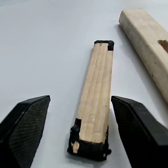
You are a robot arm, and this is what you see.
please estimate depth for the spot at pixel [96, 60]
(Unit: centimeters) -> 11.7 cm
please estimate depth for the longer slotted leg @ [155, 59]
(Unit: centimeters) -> 10.4 cm
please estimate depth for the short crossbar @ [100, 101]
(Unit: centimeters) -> 8.6 cm
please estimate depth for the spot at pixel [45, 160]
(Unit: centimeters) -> 6.9 cm
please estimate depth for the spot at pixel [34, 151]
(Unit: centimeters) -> 6.9 cm
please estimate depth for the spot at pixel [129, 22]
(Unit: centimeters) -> 15.0 cm
